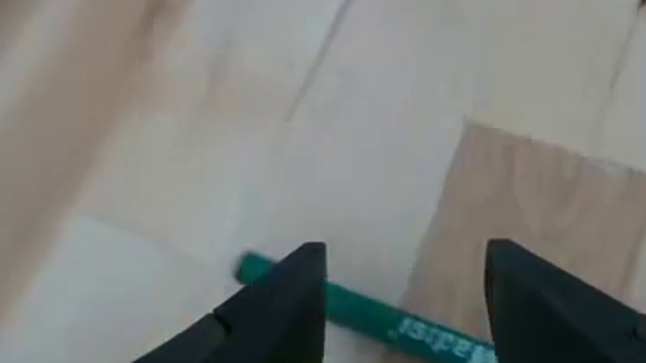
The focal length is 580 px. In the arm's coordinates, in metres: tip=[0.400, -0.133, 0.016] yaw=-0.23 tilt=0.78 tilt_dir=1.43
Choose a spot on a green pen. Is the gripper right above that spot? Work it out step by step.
Green pen: at (371, 322)
Where the gripper would land: (410, 297)
Gap right in the picture ≈ -0.009 m
Gap up in the picture ≈ -0.006 m
Picture right, in the arm's axes = (cos(yaw), sin(yaw)) = (cos(-0.23), sin(-0.23)) = (0.974, -0.228)
Picture up, in the arm's axes = (-sin(yaw), cos(yaw)) = (0.228, 0.974)
Move = gap right × picture right + gap up × picture up = -0.009 × (0.974, -0.228) + (-0.006) × (0.228, 0.974) = (-0.010, -0.004) m
Goal = tip + move = (0.400, -0.133) + (-0.010, -0.004) = (0.390, -0.137) m
Length of the move = √((-0.010)² + (-0.004)²) = 0.011 m
Lined up (within 0.02 m)? 0.011 < 0.02, so yes
